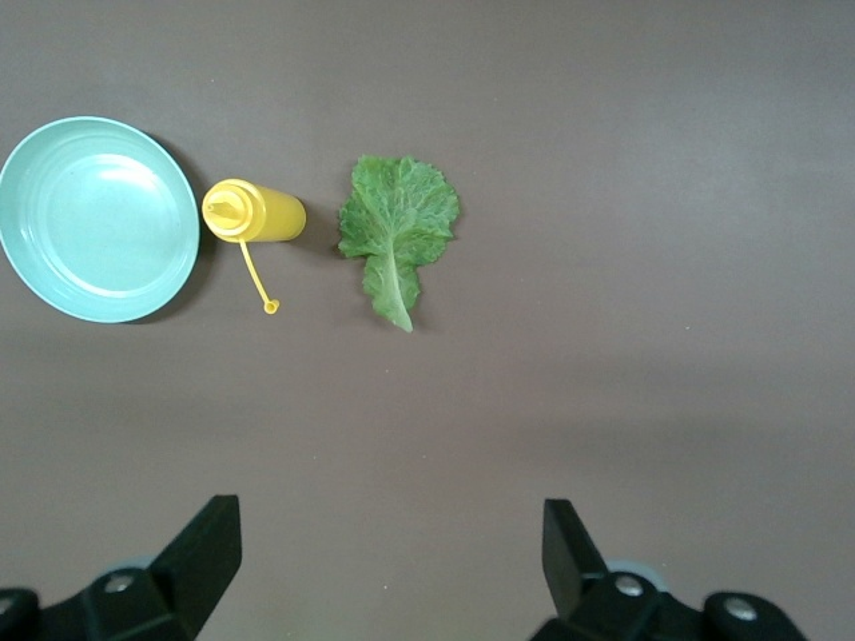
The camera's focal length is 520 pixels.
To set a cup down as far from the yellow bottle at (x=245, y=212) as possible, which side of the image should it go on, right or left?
right
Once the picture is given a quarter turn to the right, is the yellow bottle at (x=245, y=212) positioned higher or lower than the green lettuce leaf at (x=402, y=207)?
higher
